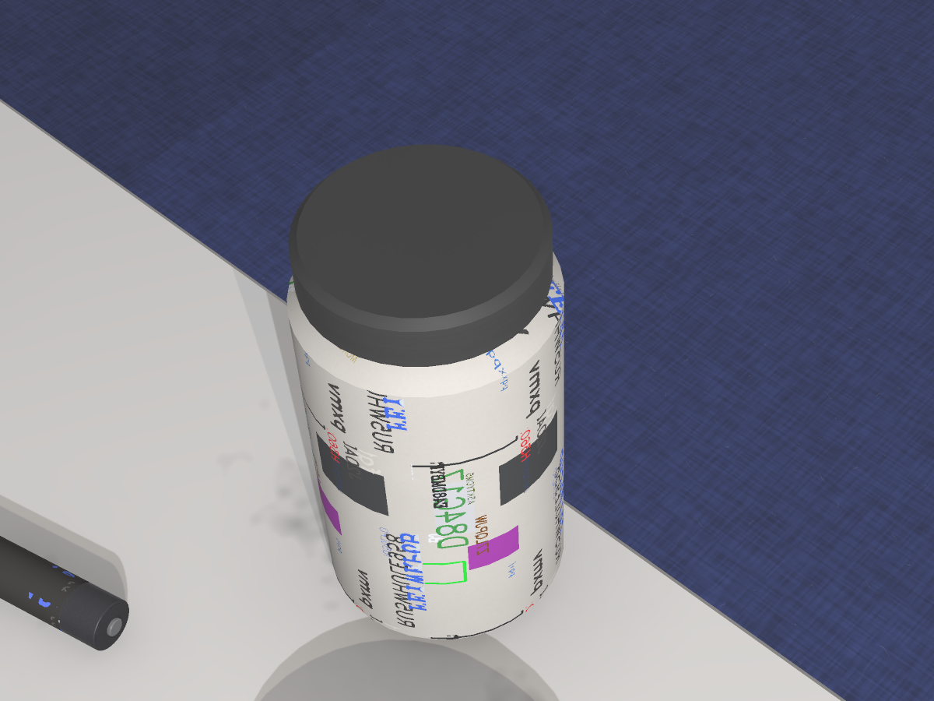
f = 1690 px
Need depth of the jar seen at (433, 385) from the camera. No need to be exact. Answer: about 36 cm
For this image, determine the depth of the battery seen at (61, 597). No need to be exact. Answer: about 44 cm
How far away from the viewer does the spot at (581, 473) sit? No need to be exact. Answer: about 157 cm
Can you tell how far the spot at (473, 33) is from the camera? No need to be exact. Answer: about 201 cm
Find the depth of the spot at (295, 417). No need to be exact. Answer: about 49 cm
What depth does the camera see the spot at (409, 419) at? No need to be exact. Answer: about 36 cm
